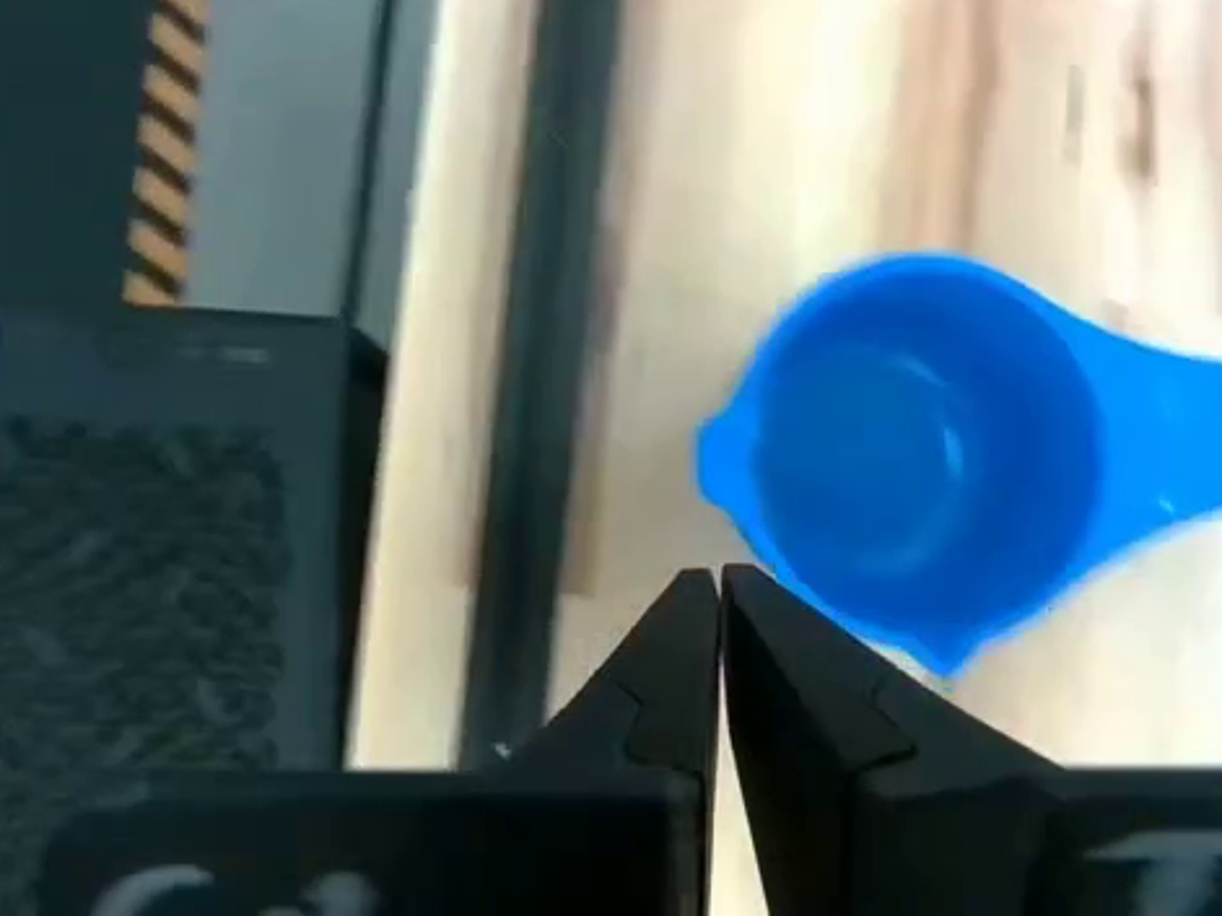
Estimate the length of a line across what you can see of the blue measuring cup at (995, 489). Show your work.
True size ≈ 7.9 cm
Endpoints: (933, 671), (1059, 308)
Size in pixels = √((1059 − 933)² + (671 − 308)²) = 384 px
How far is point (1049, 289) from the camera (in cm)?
22.3
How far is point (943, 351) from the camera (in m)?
0.194
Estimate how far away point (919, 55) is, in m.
0.224
